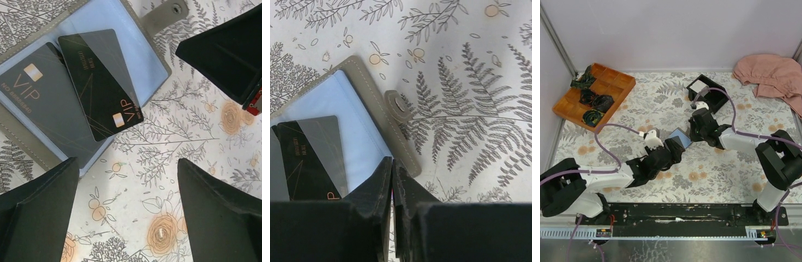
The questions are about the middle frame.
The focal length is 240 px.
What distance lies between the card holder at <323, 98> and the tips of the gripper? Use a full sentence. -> From the fingertips, the distance to the card holder at <323, 98> comes to 2.9 inches.
